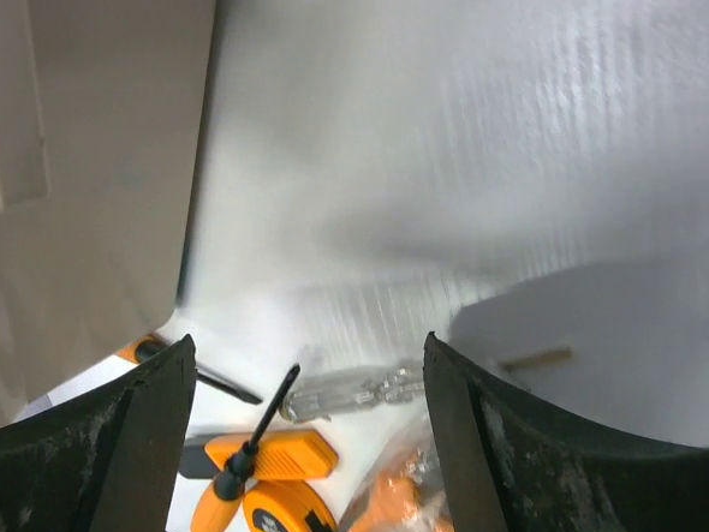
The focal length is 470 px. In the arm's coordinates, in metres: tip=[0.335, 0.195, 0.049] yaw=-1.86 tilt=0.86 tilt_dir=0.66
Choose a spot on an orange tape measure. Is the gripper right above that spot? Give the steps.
Orange tape measure: pixel (287, 528)
Going straight down, the gripper lands at: (372, 318)
Offset right in the picture ~ -0.037 m
Offset up in the picture ~ -0.124 m
Picture right, in the arm's axes = (cos(yaw), sin(yaw)) = (cos(-1.86), sin(-1.86)) = (-0.285, -0.958)
Picture up, in the arm's axes = (-sin(yaw), cos(yaw)) = (0.958, -0.285)
Move = offset right * picture right + offset up * picture up = -0.037 * (-0.285, -0.958) + (-0.124) * (0.958, -0.285) = (-0.108, 0.071) m
New position = tip + move = (0.335, 0.195) + (-0.108, 0.071) = (0.227, 0.266) m
Distance to move = sqrt((-0.108)**2 + 0.071**2) = 0.129 m
Lined up (within 0.02 m)? 0.129 >= 0.02, so no
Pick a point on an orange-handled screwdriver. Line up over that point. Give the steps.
Orange-handled screwdriver: pixel (236, 467)
Going straight down, the gripper lands at: (372, 318)
Offset right in the picture ~ -0.070 m
Offset up in the picture ~ -0.102 m
Picture right, in the arm's axes = (cos(yaw), sin(yaw)) = (cos(-1.86), sin(-1.86)) = (-0.285, -0.958)
Picture up, in the arm's axes = (-sin(yaw), cos(yaw)) = (0.958, -0.285)
Move = offset right * picture right + offset up * picture up = -0.070 * (-0.285, -0.958) + (-0.102) * (0.958, -0.285) = (-0.078, 0.096) m
New position = tip + move = (0.335, 0.195) + (-0.078, 0.096) = (0.257, 0.291) m
Distance to move = sqrt((-0.078)**2 + 0.096**2) = 0.124 m
Already lined up (within 0.02 m)? 0.124 >= 0.02, so no
